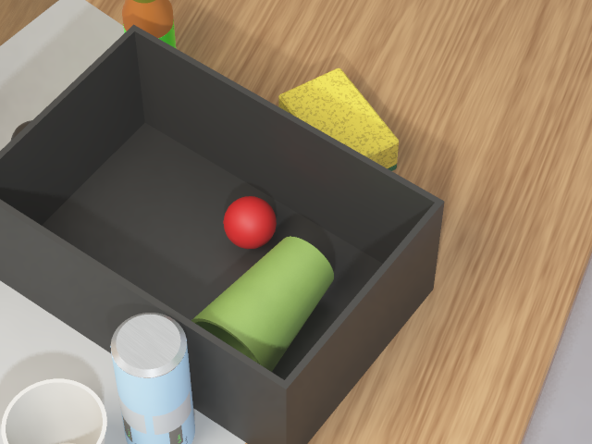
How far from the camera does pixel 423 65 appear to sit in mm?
1487

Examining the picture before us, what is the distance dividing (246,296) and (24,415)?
7.32 inches

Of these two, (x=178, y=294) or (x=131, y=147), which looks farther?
(x=131, y=147)

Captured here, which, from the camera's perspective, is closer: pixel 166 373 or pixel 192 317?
pixel 166 373

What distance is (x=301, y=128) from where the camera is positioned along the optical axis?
1295 mm

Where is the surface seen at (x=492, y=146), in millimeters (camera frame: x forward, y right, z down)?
(1434, 168, -65)

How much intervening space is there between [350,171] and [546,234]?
192mm

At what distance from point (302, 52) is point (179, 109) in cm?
15.7

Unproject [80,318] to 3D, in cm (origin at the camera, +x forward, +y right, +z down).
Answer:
(130.3, -16.8, 7.5)

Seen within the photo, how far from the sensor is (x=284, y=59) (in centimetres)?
149.1

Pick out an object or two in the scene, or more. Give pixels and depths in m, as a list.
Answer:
- ball (250, 222): 1.336 m

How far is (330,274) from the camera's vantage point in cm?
130.1

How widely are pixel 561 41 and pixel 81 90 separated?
449 millimetres

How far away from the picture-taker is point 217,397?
4.072 ft

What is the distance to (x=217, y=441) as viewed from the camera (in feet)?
4.16

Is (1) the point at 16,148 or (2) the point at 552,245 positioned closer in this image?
(1) the point at 16,148

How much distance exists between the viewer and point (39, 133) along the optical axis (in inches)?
51.33

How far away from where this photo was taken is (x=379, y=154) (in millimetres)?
1387
